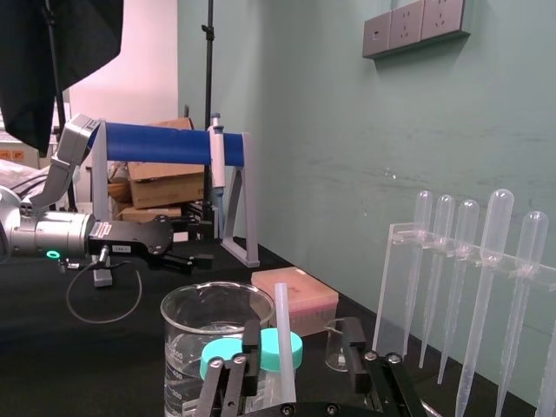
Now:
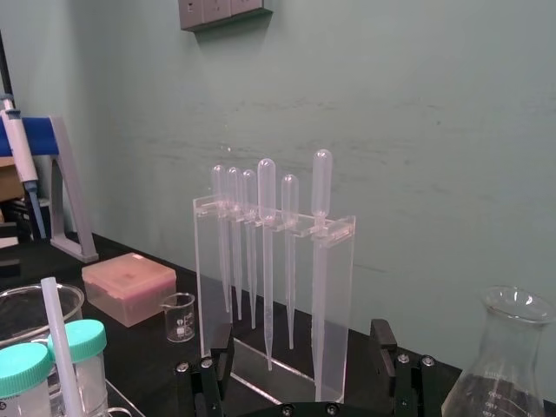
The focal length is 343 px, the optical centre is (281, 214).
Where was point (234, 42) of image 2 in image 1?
[417, 67]
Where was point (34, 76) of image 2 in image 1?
[223, 102]
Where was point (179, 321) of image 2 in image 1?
[342, 349]
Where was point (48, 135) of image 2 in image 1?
[238, 149]
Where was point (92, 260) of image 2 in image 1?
[254, 266]
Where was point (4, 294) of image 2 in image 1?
[207, 284]
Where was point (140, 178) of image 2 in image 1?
[297, 196]
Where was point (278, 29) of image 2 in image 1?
[474, 52]
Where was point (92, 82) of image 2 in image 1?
[269, 106]
